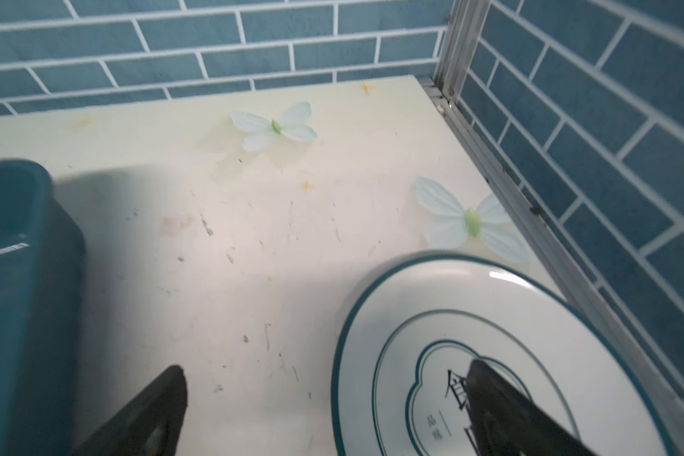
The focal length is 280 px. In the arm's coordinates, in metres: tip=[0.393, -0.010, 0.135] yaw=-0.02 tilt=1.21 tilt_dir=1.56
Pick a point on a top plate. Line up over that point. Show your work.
Top plate: at (447, 309)
Spot straight below the gripper: (325, 429)
Offset right in the picture ≈ 0.094 m
Offset up in the picture ≈ 0.068 m
Picture right, in the arm's axes = (cos(yaw), sin(yaw)) = (cos(-0.02), sin(-0.02)) = (1.000, -0.020)
Picture up, in the arm's axes = (-sin(yaw), cos(yaw)) = (0.020, 1.000)
Move = offset right × picture right + offset up × picture up = 0.094 × (1.000, -0.020) + 0.068 × (0.020, 1.000) = (0.095, 0.066) m
Target = tip + move = (0.393, -0.010) + (0.095, 0.066) = (0.488, 0.056) m
Distance to move = √(0.095² + 0.066²) = 0.116 m
Already lined up (within 0.02 m)? 0.116 ≥ 0.02, so no
